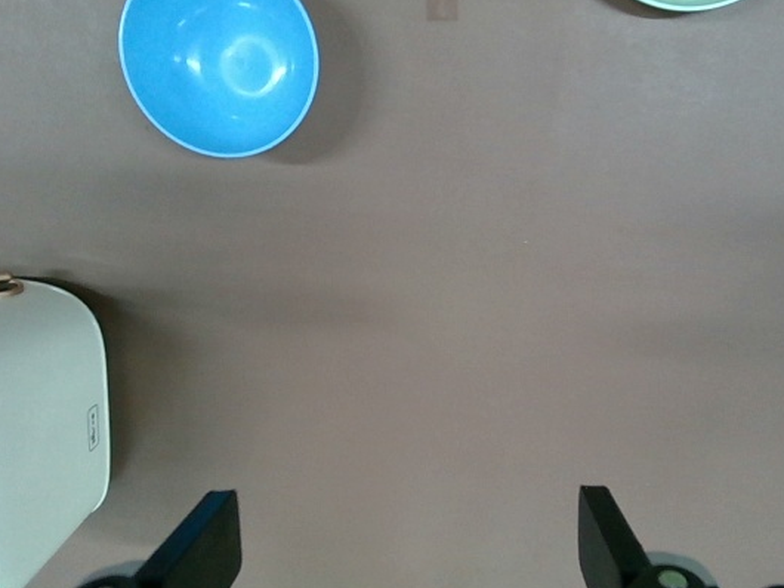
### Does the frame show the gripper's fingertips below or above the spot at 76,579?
above

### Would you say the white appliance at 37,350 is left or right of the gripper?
left

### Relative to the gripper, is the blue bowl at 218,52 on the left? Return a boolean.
true

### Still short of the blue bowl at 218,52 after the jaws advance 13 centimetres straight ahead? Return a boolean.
true

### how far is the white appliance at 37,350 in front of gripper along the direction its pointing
~25.0 centimetres

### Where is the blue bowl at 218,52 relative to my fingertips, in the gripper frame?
left by 16.7 centimetres / up by 21.3 centimetres / forward by 29.2 centimetres

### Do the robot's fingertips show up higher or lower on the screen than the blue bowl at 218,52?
lower

